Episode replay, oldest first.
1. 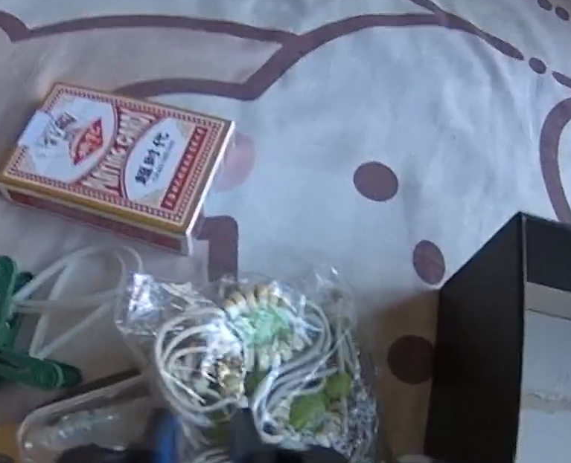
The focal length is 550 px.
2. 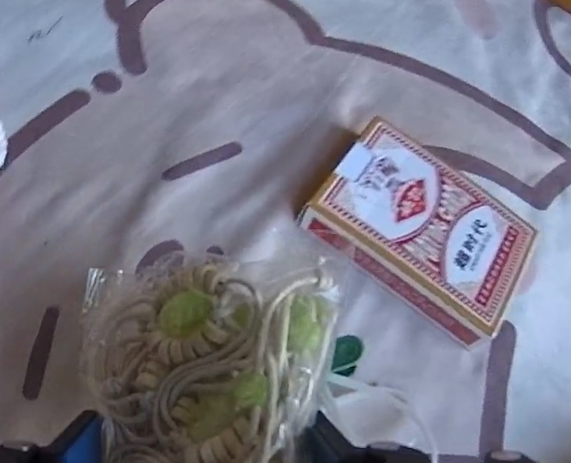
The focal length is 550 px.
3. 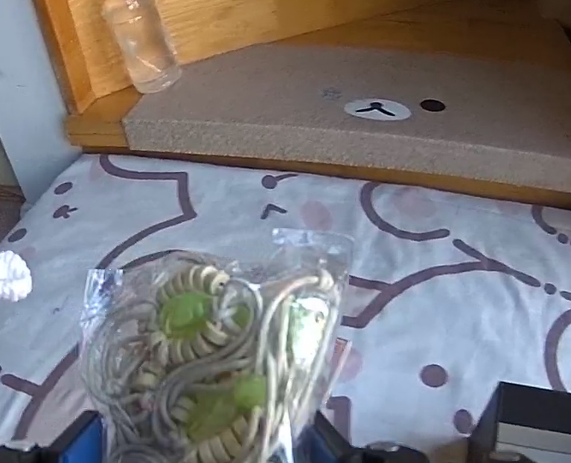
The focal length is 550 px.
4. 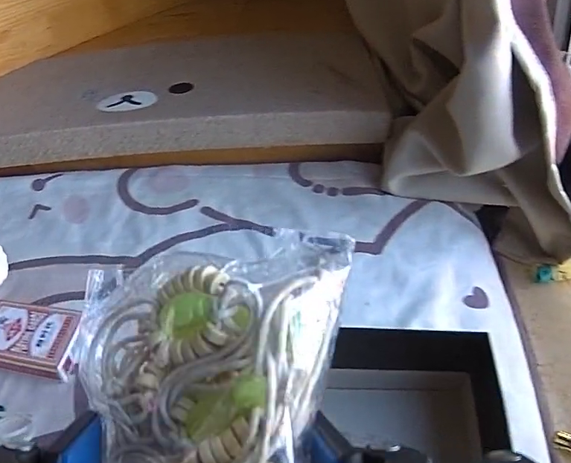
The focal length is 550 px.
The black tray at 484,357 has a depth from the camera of 344mm.
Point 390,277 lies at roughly 469mm from the camera.
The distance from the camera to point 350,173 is 579mm.
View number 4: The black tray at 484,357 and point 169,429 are 280mm apart.
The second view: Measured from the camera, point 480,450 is 195mm away.
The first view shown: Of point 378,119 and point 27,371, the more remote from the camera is point 378,119.
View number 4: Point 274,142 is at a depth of 570mm.
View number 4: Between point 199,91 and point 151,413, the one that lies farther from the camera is point 199,91.
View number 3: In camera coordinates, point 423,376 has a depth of 391mm.
